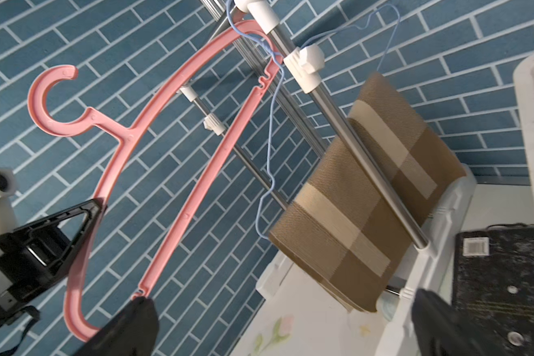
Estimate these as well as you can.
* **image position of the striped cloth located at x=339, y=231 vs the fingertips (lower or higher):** Higher.
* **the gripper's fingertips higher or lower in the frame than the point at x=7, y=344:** Higher.
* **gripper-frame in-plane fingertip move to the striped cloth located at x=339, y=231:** Right: 8.3 centimetres, down: 17.5 centimetres.
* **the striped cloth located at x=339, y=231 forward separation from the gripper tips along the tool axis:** 22.7 centimetres.
